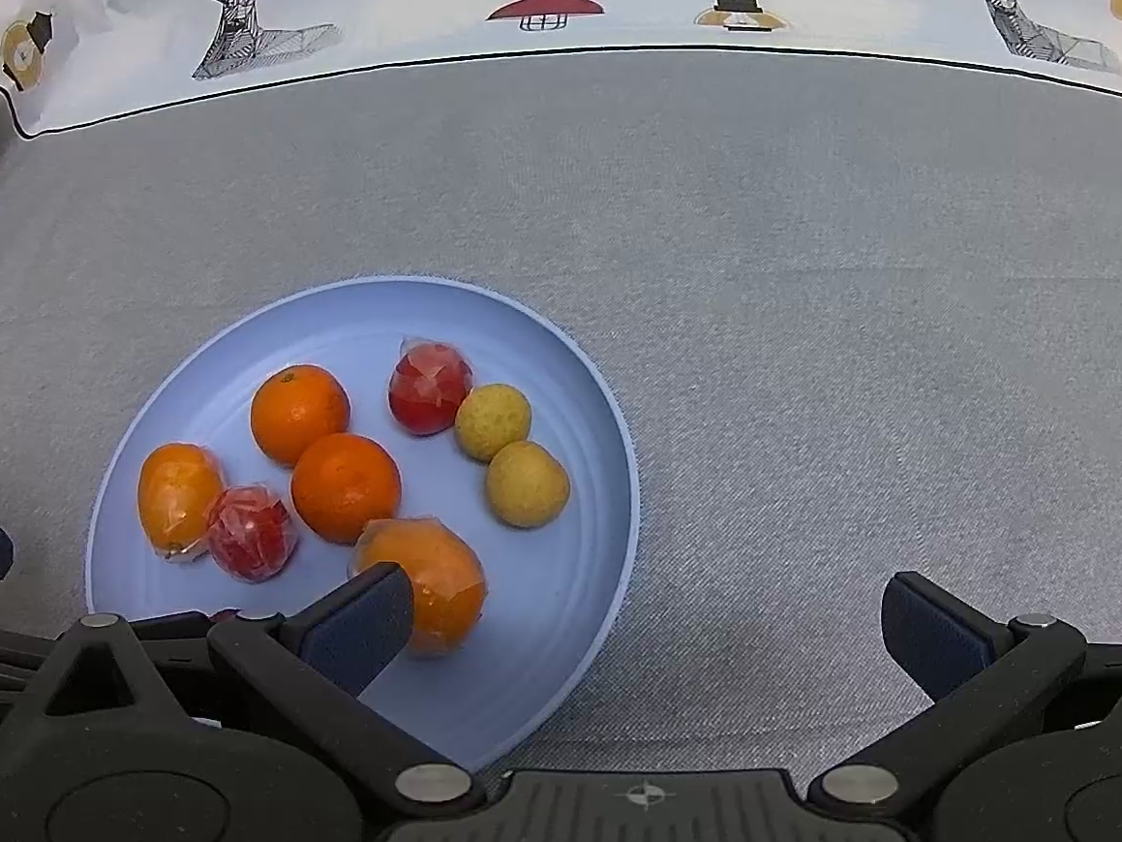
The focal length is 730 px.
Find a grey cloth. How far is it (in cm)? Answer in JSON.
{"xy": [1092, 359], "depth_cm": 27.9}
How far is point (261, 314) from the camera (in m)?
0.258
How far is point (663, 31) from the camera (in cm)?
43.5
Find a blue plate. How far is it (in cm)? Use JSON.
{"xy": [560, 577], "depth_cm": 21.9}
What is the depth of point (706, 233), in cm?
32.0
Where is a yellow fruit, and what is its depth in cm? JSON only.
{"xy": [528, 482], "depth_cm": 22.3}
